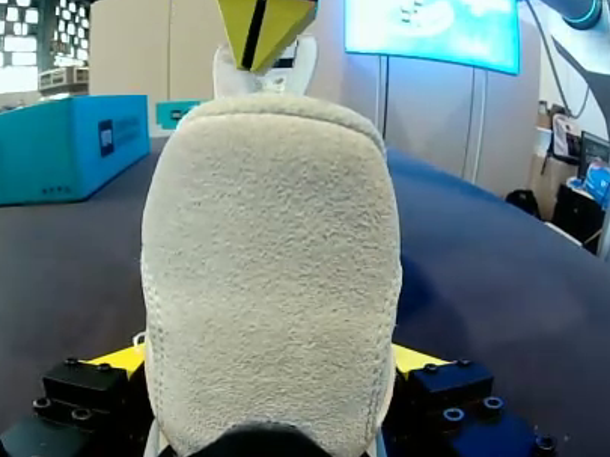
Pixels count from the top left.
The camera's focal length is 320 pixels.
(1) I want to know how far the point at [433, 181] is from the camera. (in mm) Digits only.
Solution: 525
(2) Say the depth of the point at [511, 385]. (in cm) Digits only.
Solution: 13.3
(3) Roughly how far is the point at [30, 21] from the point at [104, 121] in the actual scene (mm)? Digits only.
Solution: 6212
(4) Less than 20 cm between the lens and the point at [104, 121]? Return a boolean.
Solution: false
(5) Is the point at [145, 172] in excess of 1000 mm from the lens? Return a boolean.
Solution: false
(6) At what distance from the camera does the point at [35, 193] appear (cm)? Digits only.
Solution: 32.3
